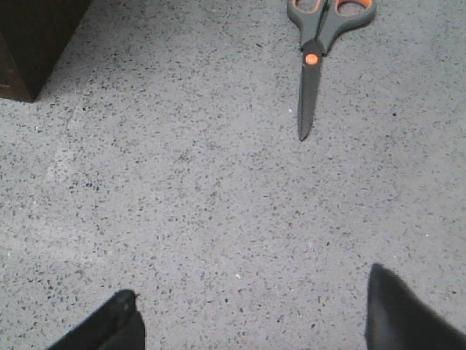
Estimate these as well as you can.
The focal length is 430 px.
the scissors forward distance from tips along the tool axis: 31.1 centimeters.
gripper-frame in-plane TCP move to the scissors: Right by 5.7 centimeters, up by 8.0 centimeters.
